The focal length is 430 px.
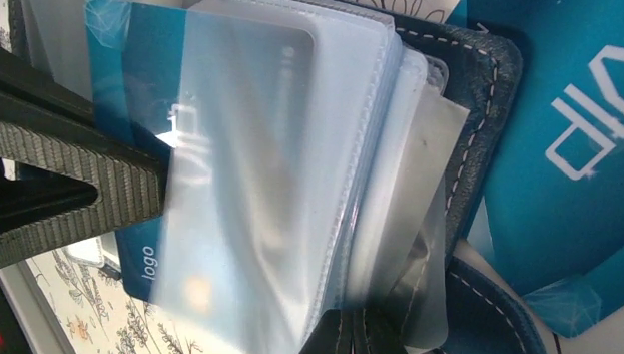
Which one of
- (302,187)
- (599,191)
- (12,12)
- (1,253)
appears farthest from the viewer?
(12,12)

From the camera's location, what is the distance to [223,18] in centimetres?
8.8

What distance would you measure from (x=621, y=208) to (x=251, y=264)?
0.244 feet

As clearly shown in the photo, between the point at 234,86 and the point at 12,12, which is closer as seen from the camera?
the point at 234,86

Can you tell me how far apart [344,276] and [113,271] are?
0.14 m

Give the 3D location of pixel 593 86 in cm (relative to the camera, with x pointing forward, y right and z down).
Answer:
(6.1, 4.3, -1.4)

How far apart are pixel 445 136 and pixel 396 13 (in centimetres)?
2.9

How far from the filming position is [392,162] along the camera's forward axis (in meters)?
0.07

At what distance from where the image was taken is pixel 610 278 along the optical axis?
0.209 feet

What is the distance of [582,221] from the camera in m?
0.07

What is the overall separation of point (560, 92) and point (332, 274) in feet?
0.17

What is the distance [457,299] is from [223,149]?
2.31 inches

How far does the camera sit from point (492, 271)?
76 millimetres

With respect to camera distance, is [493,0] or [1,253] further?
[1,253]

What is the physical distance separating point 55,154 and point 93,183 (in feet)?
0.03

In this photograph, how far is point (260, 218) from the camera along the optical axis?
0.10 m

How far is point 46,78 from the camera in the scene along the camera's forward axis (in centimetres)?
11.7

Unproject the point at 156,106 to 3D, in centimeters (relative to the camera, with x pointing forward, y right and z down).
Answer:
(10.3, -3.6, -1.6)

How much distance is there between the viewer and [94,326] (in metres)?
0.22

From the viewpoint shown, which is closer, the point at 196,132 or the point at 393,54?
the point at 393,54

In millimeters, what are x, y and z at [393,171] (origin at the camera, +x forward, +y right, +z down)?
(73, 14, -1)

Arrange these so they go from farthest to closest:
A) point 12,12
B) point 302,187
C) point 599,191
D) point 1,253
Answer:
point 12,12 → point 1,253 → point 302,187 → point 599,191

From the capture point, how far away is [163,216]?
0.12 m
